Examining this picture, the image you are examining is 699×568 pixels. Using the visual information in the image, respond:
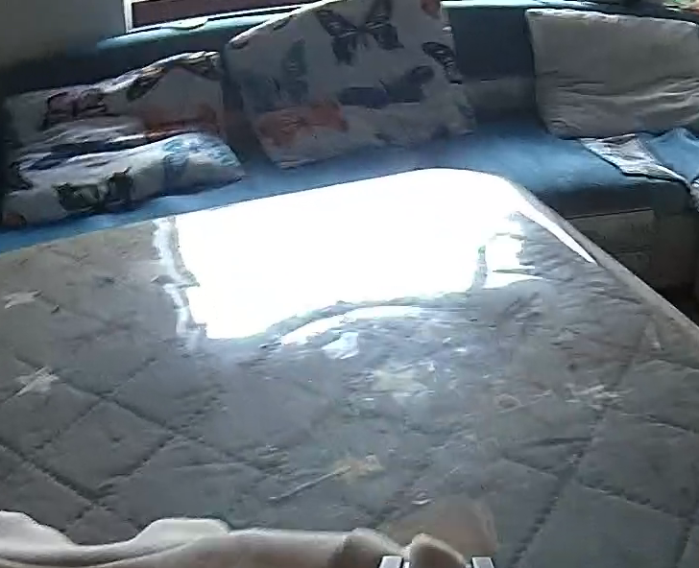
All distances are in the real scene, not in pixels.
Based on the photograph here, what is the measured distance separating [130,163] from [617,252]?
3.896ft

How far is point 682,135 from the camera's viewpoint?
1.80 meters

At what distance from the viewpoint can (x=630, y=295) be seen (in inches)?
15.66

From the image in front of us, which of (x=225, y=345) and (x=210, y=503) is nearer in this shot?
(x=210, y=503)

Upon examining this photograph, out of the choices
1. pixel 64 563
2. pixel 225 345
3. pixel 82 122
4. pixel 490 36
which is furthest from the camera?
pixel 490 36

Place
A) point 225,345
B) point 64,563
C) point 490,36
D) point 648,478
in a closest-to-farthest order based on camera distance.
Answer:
point 64,563
point 648,478
point 225,345
point 490,36

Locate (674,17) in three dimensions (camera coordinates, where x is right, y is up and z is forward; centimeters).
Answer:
(104.7, 93.9, 211.5)

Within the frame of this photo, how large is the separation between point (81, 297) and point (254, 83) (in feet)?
5.08

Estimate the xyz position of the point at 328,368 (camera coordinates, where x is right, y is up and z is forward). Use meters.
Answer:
(-0.010, -0.042, 0.354)

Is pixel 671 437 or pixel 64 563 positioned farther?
pixel 671 437

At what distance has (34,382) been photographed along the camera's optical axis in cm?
37.0

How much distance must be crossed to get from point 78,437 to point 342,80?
5.610ft

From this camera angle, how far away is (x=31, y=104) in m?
1.81

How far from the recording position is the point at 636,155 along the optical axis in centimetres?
176.1

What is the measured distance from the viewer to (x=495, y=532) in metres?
0.24

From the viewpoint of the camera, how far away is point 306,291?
43.2cm

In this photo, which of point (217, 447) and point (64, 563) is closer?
point (64, 563)

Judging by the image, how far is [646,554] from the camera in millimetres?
225

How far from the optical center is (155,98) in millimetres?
1843

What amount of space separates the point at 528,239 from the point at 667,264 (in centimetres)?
134.8

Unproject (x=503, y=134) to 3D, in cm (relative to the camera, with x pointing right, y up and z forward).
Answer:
(42.2, 42.8, 195.5)

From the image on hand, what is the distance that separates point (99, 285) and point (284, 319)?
0.511 feet

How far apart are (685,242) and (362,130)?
0.88m
